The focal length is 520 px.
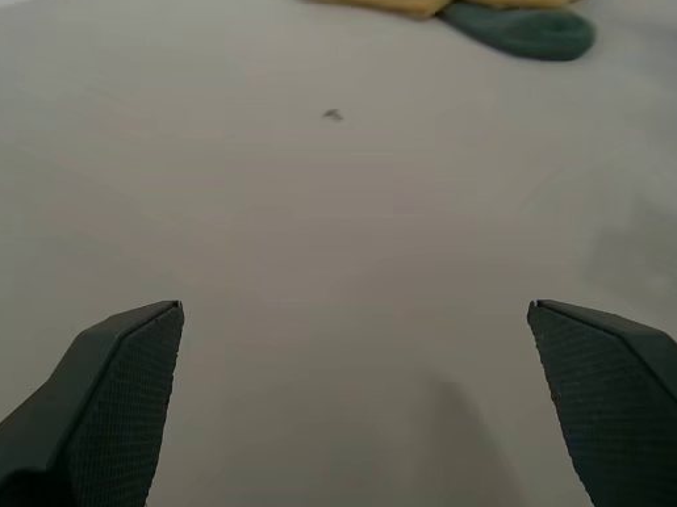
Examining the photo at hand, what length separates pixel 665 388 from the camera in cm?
6.6

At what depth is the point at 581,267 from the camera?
0.16 m

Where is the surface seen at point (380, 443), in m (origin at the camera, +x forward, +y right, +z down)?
(0.108, 0.009, 0.040)

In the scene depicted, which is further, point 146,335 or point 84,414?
point 146,335

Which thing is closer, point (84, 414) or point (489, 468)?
point (84, 414)

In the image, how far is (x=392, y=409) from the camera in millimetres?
115

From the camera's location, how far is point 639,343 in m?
0.07

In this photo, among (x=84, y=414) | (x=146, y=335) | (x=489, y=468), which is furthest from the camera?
(x=489, y=468)

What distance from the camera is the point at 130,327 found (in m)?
0.08

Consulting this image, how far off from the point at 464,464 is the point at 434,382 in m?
0.02

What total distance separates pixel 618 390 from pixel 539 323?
0.98 inches

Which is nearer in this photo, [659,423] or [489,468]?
[659,423]

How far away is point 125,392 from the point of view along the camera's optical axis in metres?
0.07

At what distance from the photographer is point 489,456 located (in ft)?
0.34

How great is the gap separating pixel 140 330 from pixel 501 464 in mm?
74

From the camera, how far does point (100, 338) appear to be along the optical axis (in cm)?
7.3

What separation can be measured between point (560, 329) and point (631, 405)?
22 mm

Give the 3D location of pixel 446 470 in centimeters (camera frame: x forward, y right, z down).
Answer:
(10.2, 2.2, 4.4)

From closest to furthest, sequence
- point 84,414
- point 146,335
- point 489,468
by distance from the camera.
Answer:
point 84,414
point 146,335
point 489,468

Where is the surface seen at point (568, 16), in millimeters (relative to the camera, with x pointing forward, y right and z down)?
(297, 128, -132)

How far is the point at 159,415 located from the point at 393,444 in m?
0.05

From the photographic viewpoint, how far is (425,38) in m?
0.29

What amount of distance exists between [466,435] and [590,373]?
3.7 cm
